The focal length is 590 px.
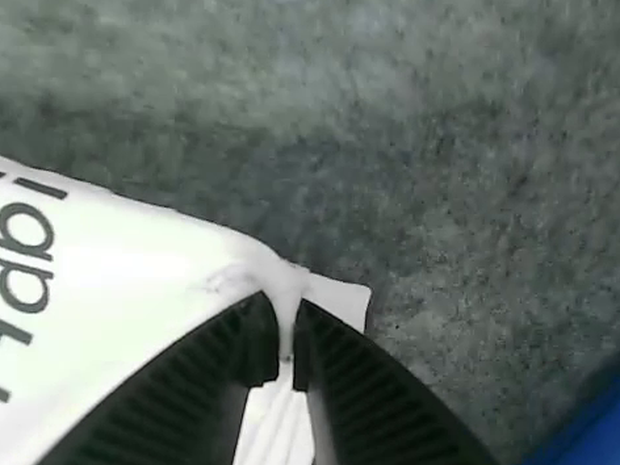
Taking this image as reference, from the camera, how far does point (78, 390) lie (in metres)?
0.14

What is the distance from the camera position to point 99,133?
0.16 meters

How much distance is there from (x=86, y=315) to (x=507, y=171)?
0.12 m

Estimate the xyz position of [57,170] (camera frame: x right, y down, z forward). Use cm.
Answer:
(-6.8, -1.7, 16.1)

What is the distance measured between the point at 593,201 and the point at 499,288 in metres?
0.04

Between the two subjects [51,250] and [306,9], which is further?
[306,9]

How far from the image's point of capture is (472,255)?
0.570ft

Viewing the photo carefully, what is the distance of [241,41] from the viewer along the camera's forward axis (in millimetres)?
159

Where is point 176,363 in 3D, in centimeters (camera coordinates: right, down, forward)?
(-2.4, 2.3, 10.6)

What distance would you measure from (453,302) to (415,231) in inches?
0.98

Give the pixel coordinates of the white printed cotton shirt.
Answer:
(89, 294)

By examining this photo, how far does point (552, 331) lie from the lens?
0.18 metres

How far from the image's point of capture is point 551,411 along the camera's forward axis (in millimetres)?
186

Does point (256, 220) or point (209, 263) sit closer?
point (209, 263)

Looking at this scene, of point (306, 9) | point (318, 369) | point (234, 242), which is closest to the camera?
point (318, 369)

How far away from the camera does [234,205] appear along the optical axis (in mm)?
166

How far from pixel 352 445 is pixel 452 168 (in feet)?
0.33

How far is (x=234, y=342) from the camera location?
0.12 m
